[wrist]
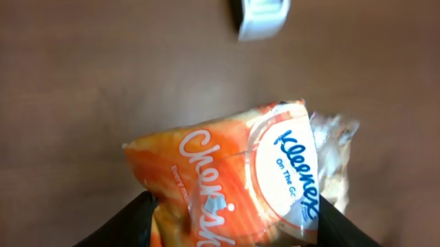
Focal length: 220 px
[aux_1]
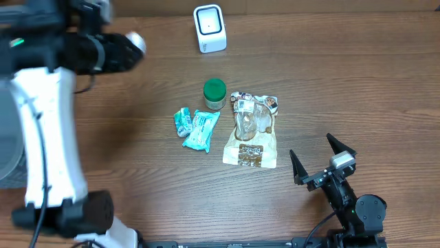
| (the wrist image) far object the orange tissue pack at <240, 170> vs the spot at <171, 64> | The spot at <171, 64>. |
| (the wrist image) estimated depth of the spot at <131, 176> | 0.369 m. |
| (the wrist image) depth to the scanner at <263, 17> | 0.387 m. |
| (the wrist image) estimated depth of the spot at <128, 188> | 0.367 m. |
